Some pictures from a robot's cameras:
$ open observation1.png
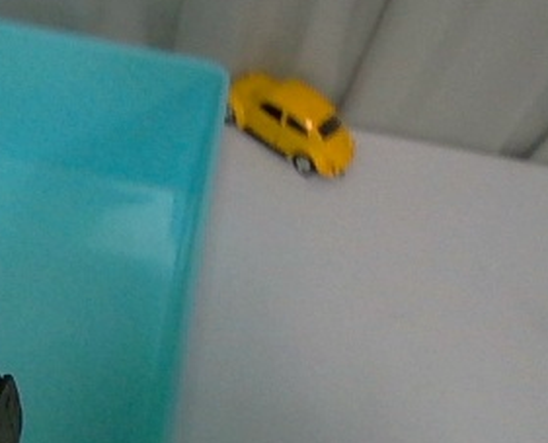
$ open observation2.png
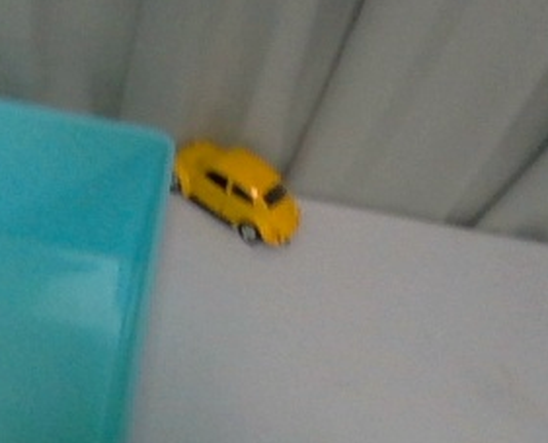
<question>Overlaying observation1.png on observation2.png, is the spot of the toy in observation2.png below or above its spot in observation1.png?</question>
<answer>below</answer>
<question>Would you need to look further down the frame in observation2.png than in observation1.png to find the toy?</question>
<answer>yes</answer>
